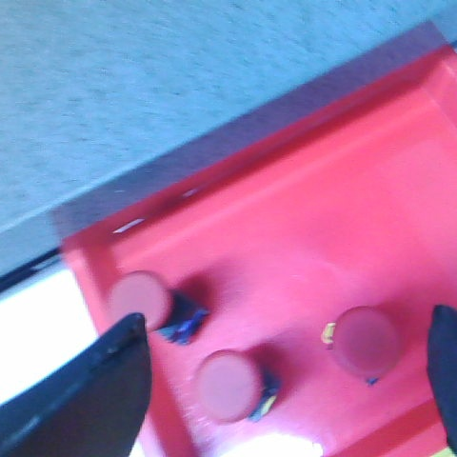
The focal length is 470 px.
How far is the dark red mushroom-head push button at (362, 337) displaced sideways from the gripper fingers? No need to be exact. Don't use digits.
right four centimetres
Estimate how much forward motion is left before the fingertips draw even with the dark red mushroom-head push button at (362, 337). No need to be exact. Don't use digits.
twelve centimetres
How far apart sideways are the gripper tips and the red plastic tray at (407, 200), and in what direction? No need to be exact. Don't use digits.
right nine centimetres
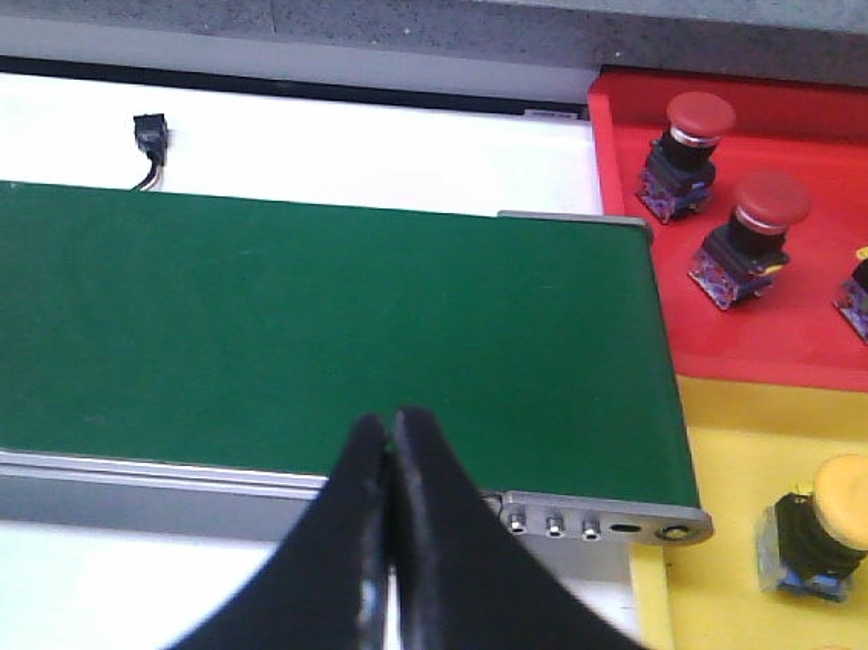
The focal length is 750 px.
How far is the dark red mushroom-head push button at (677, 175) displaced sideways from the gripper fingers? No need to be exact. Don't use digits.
right seventeen centimetres
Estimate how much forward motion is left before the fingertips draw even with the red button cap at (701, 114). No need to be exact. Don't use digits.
thirty-four centimetres
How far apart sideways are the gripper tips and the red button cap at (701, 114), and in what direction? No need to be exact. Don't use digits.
right seventeen centimetres
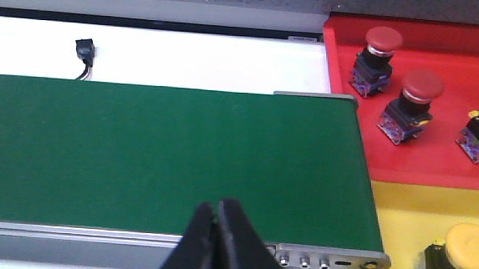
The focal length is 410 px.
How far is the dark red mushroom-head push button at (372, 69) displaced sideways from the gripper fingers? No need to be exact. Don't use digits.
right seventeen centimetres
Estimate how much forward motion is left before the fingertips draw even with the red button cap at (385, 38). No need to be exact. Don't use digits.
thirty-four centimetres
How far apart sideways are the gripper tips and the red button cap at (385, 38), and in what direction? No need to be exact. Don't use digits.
right seventeen centimetres
